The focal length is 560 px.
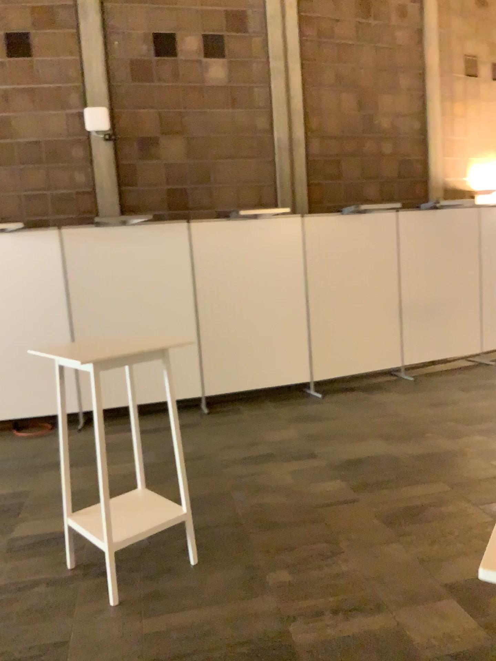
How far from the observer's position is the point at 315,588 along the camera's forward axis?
2.60 m

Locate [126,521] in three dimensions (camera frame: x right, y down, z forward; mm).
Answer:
(-615, 1014, 2838)

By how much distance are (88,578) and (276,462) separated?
5.68 ft

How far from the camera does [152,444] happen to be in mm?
4688

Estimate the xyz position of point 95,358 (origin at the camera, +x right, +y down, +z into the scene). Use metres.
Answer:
(-0.72, 0.17, 2.66)

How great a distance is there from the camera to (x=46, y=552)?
3055 millimetres

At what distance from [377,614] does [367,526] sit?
2.44 ft

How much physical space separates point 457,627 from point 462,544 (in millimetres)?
636

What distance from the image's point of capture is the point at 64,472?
284 centimetres

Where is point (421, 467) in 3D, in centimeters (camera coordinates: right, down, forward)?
(122, 101, 389)

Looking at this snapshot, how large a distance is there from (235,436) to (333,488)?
1.37m

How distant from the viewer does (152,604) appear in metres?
2.56

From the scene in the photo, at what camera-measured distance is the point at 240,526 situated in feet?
10.5

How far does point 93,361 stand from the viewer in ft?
8.68

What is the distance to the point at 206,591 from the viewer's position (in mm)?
2629

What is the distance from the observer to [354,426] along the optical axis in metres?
4.88
